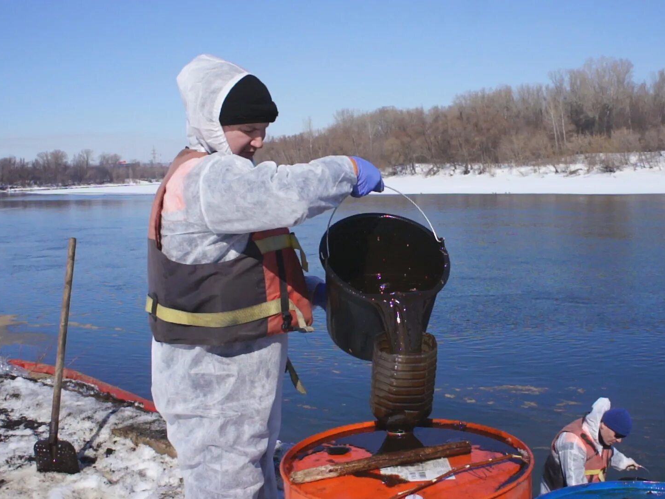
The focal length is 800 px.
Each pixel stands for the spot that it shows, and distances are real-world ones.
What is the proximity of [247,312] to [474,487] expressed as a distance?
86 centimetres

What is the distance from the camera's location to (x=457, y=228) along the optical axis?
1745 cm

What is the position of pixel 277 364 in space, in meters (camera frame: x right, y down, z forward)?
(-0.17, 0.36, 2.49)

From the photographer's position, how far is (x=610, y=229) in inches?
634

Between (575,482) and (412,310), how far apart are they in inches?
54.5

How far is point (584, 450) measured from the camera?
3484mm

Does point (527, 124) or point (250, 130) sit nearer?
point (250, 130)

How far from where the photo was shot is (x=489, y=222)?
18991 mm

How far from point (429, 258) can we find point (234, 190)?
113cm

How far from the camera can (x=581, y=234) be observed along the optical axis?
15.4 meters

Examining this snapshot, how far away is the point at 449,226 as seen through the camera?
59.6 feet

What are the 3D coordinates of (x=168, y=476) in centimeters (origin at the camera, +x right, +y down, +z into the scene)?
(-74, 103, 366)

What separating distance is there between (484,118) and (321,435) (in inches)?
2092

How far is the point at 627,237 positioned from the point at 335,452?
515 inches

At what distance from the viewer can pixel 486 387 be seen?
583 cm

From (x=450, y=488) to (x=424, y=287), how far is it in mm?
866

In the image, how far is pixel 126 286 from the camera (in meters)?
11.1

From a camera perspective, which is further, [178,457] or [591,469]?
[591,469]

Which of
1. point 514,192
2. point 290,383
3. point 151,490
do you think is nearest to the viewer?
point 151,490

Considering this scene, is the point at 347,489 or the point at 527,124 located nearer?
the point at 347,489

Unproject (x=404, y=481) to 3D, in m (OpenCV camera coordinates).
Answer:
(0.22, 0.71, 2.42)

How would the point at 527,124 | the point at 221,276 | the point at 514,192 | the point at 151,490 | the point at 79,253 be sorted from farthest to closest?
1. the point at 527,124
2. the point at 514,192
3. the point at 79,253
4. the point at 151,490
5. the point at 221,276

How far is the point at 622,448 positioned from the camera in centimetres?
463
